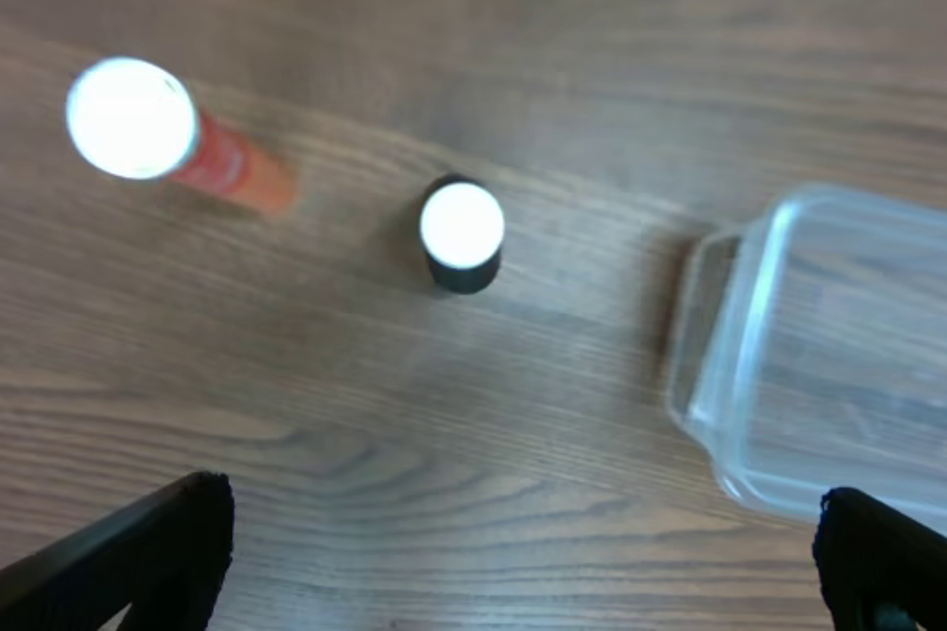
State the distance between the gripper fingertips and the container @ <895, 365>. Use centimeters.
33.3
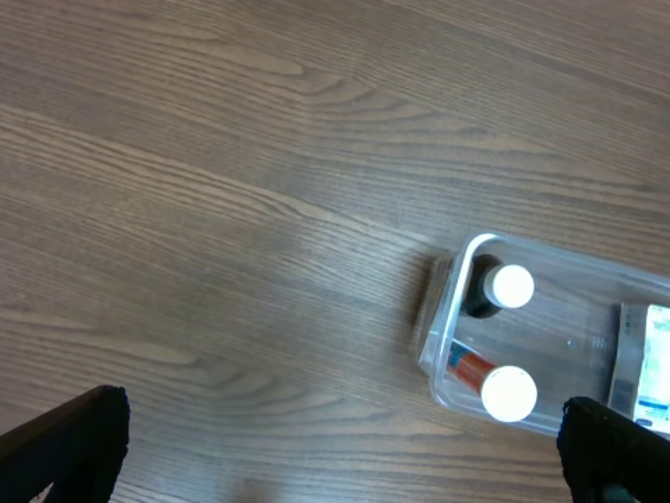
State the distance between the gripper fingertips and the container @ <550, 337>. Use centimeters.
39.2
